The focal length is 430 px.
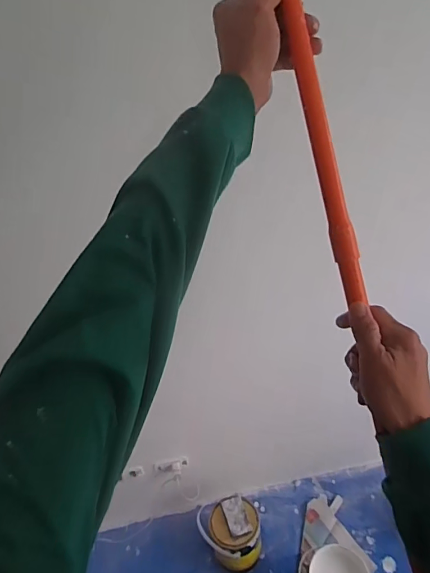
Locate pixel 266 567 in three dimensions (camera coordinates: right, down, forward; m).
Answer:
(0.169, 0.926, 1.429)

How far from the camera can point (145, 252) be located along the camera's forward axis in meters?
0.36

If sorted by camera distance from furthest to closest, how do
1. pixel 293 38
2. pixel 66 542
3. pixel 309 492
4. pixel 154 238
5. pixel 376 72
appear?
pixel 309 492
pixel 376 72
pixel 293 38
pixel 154 238
pixel 66 542

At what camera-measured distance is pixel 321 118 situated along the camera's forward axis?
40.9cm

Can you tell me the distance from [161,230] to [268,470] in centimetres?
153.3

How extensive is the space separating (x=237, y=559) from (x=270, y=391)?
1.879 ft

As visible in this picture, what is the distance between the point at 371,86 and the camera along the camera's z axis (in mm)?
1469

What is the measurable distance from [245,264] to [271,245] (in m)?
0.13

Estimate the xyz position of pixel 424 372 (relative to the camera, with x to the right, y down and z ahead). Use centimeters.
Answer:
(18.4, 7.5, 37.7)

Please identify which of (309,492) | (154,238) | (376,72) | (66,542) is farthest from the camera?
(309,492)

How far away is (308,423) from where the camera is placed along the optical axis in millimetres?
1685

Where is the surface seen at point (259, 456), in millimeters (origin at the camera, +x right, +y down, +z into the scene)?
(175, 661, 1676)

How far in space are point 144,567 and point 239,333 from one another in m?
0.88

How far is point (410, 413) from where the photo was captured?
1.157 feet

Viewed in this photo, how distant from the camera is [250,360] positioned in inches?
67.00

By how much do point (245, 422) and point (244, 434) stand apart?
45 mm

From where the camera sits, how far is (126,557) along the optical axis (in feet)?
5.02

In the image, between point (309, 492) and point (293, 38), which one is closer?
point (293, 38)

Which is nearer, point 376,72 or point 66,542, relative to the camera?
point 66,542

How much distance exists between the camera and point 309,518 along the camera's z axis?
154.2 cm

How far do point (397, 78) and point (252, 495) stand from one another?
1574mm

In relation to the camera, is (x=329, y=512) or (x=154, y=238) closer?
(x=154, y=238)

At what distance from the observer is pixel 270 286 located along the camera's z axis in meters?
1.69
